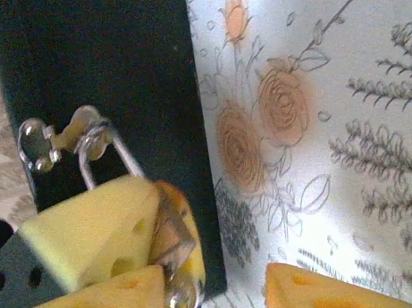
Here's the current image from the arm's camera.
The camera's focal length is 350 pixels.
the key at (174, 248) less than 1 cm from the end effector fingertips no
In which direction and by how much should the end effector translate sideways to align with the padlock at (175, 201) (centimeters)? 1.3 to the left
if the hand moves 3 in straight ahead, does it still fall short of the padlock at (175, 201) no
